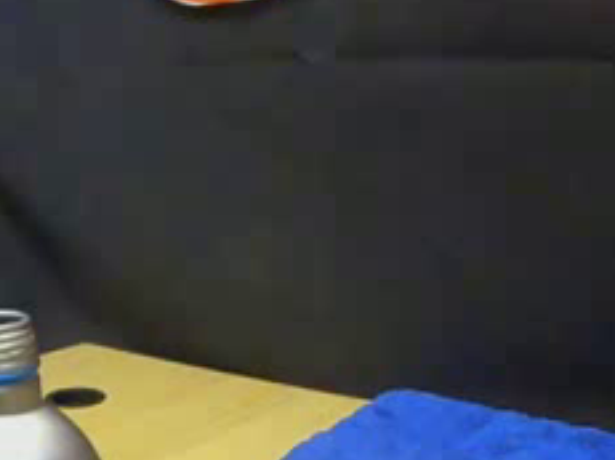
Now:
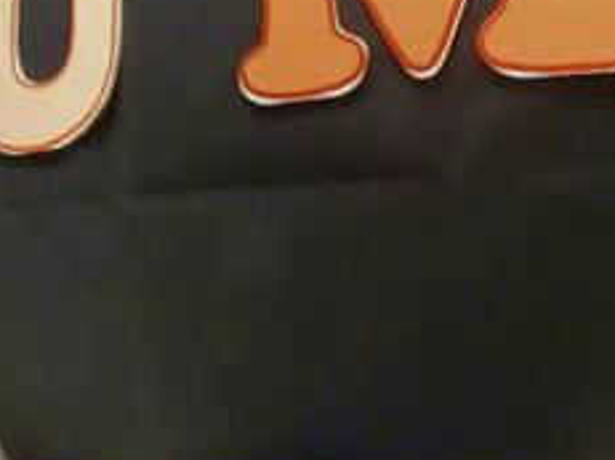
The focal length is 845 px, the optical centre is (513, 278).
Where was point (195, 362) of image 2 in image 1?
[392, 254]
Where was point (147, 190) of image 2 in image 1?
[357, 52]
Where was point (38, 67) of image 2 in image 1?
out of view
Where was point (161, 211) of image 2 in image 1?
[373, 79]
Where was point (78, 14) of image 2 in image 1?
out of view
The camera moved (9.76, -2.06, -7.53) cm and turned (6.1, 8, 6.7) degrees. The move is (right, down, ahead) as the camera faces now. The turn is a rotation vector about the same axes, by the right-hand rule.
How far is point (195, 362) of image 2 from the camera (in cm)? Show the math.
In image 1: (392, 254)
Lens distortion: too large to triangulate
Depth: about 68.6 cm
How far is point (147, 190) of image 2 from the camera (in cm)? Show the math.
In image 1: (357, 52)
Lens distortion: too large to triangulate
Depth: about 68.3 cm
